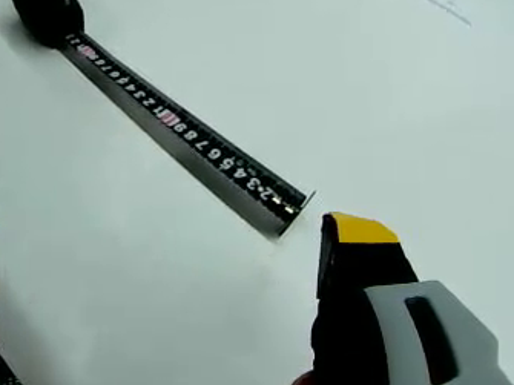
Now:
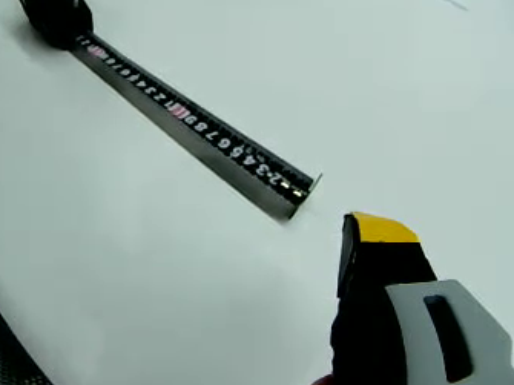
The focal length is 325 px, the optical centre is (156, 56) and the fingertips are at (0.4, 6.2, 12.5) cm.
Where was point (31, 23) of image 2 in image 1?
[21, 20]
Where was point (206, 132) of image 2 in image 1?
[196, 141]
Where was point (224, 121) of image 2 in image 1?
[215, 131]
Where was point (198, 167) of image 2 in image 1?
[187, 178]
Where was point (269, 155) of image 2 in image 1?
[261, 169]
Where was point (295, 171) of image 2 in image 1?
[287, 186]
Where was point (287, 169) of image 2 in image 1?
[280, 184]
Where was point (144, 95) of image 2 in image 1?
[133, 100]
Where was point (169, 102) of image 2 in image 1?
[158, 107]
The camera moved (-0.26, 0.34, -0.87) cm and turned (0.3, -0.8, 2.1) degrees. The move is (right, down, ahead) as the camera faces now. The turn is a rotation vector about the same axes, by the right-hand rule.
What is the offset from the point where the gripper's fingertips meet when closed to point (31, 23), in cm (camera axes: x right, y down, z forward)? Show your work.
Match in image 1: (21, 20)
Lens distortion: small
With the camera's turn undone = (21, 20) rotated by (-0.3, 0.8, -2.1) degrees = (25, 27)
Disparity in x = 25 - 31 = -6 px, too small to triangulate
Depth by eye ≈ 31.0 cm
Right of the camera ≈ -12.6 cm
Down from the camera ≈ -3.3 cm
From the fingertips = (right, down, depth) - fingertips = (-12.6, -3.3, 31.0) - (0.4, 6.2, 12.5) = (-13.0, -9.5, 18.5) cm
Between the fingers? no
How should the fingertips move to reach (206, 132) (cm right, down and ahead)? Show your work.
Match in image 1: (196, 141)
Lens distortion: small
With the camera's turn undone = (196, 141) rotated by (-0.3, 0.8, -2.1) degrees = (204, 141)
Disparity in y = 141 - 132 = 9 px, too small to triangulate
Depth by eye ≈ 19.8 cm
Right of the camera ≈ 3.1 cm
Down from the camera ≈ 4.8 cm
From the fingertips = (right, down, depth) - fingertips = (3.1, 4.8, 19.8) - (0.4, 6.2, 12.5) = (2.7, -1.4, 7.3) cm
Between the fingers? no
